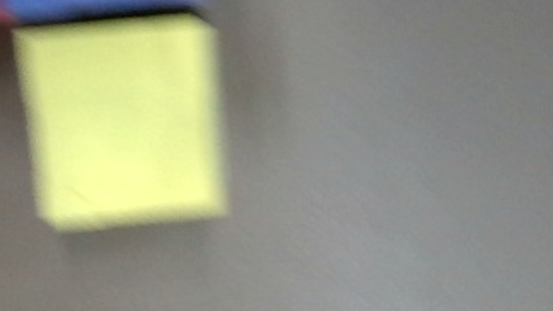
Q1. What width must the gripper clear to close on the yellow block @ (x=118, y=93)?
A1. 0.062 meters.

